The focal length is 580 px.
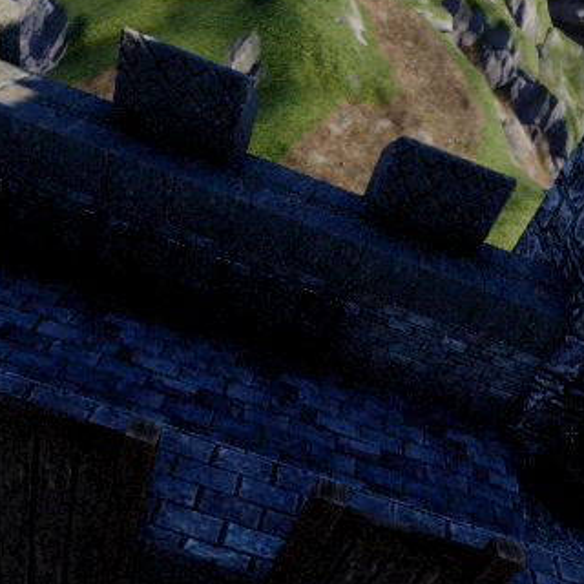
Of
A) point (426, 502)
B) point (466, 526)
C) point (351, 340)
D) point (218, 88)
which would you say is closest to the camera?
point (466, 526)

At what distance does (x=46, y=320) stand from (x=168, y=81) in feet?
9.29

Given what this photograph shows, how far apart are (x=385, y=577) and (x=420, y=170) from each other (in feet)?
14.9

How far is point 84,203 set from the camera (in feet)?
21.5

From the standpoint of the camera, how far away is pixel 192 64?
6.29m

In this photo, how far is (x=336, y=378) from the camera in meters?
7.05

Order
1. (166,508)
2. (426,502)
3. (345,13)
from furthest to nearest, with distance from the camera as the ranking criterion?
(345,13) → (426,502) → (166,508)

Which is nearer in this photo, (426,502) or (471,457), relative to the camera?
(426,502)

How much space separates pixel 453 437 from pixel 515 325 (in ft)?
4.93

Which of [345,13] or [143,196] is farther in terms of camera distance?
[345,13]

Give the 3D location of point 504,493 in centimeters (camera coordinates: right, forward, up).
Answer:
(239, 627, -228)

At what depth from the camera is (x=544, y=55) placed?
59.5m

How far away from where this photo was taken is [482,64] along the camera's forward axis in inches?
2092

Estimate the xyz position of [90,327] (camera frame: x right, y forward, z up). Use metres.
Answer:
(-2.22, 6.50, -0.43)

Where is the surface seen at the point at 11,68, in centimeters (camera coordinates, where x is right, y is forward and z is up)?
(-320, 715, 250)

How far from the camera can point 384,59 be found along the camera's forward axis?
139 feet

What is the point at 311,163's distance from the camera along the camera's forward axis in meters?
32.3

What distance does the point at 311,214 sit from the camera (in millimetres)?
6485

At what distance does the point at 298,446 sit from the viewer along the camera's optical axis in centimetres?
593

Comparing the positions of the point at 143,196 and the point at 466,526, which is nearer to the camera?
the point at 466,526

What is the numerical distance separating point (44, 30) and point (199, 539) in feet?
151

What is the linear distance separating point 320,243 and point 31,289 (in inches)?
129

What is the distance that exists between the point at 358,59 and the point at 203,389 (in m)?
38.1
